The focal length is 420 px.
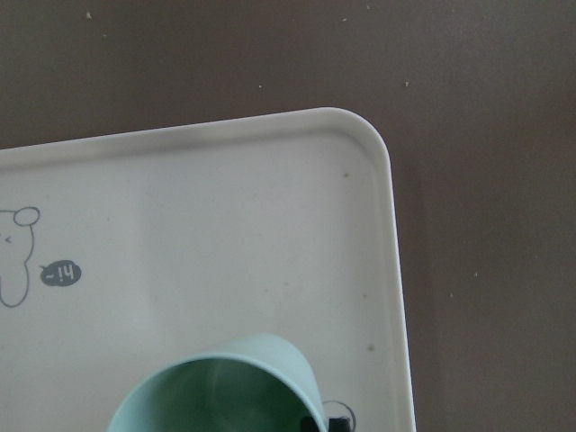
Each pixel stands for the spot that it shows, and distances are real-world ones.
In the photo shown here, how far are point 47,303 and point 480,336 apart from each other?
25.3 centimetres

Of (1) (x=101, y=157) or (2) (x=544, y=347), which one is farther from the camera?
(1) (x=101, y=157)

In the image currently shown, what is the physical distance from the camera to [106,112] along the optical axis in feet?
0.867

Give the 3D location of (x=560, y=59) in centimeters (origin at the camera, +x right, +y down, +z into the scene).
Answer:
(14.4, -8.2, 22.0)

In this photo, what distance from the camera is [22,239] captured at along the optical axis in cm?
26.5

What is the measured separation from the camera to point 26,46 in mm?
279

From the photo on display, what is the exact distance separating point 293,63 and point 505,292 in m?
0.173

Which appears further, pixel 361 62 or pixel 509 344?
pixel 361 62

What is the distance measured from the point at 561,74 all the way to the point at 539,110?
22mm

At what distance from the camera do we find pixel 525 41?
0.736 feet

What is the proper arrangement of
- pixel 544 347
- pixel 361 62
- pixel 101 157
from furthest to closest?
pixel 101 157, pixel 361 62, pixel 544 347

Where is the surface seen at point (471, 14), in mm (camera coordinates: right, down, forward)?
(101, -111, 230)

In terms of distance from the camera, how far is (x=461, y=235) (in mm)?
222

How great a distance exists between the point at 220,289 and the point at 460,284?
0.131m

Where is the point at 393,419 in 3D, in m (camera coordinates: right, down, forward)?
(0.055, 0.108, 0.218)

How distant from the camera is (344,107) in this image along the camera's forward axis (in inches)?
9.38

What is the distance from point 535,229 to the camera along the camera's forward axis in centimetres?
21.6

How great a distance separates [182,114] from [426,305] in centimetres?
18.0

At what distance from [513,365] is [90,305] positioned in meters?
0.240

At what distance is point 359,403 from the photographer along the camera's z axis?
0.222 meters

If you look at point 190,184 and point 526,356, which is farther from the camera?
point 190,184

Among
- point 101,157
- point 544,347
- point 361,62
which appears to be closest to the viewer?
point 544,347

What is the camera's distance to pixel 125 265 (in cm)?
25.1
